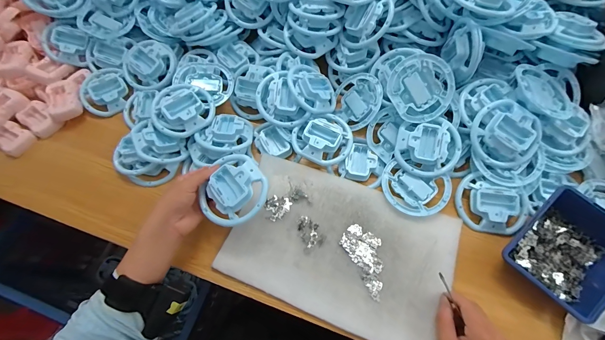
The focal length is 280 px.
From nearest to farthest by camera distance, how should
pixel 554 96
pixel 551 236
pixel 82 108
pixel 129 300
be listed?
pixel 129 300 < pixel 551 236 < pixel 554 96 < pixel 82 108

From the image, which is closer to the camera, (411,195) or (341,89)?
(411,195)

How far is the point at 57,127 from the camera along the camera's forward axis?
1.751 feet

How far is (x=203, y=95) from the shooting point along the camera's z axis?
0.51 meters

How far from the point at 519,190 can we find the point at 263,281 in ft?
1.37

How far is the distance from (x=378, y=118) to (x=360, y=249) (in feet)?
0.72

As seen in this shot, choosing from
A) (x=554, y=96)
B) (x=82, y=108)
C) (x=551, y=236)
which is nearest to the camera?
(x=551, y=236)

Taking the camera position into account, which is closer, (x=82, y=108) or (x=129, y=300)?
(x=129, y=300)

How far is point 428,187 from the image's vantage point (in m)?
0.45

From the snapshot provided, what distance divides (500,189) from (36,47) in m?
0.91

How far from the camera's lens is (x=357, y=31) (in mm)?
492

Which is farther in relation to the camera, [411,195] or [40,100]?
[40,100]

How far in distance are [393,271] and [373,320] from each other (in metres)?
0.07

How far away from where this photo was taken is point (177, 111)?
0.47 metres

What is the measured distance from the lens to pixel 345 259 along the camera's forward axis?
418 mm

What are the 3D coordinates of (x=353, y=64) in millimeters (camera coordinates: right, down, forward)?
(96, -199, 530)

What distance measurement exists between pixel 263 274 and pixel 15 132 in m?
0.56

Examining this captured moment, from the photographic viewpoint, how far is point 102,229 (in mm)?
468

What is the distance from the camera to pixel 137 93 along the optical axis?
54.7 centimetres

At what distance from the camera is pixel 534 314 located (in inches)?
15.31

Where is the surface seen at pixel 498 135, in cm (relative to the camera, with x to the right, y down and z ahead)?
(29.5, -5.2, 42.3)

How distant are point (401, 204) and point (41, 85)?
0.72 m

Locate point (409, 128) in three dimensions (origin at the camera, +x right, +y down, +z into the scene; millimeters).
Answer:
(183, -71, 477)
